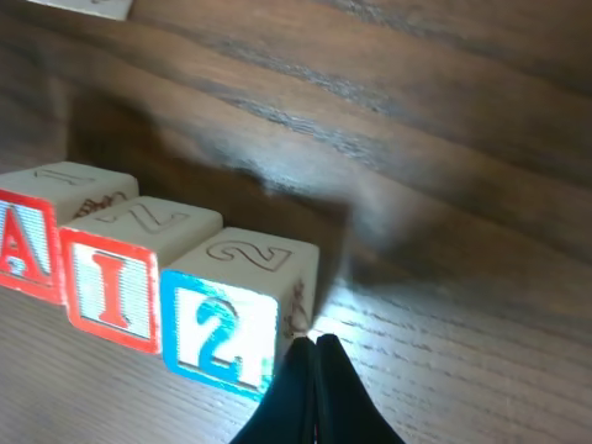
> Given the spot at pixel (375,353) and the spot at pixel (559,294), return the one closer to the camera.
spot at pixel (559,294)
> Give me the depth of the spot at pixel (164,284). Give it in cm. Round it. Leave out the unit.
9
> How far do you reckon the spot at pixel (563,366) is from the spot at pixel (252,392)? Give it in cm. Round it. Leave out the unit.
8
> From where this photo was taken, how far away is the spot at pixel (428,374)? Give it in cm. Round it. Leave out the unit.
11
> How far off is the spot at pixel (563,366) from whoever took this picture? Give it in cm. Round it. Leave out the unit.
10
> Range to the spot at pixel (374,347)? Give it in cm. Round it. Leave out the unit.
11
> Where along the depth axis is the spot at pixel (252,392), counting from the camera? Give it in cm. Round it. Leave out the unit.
9
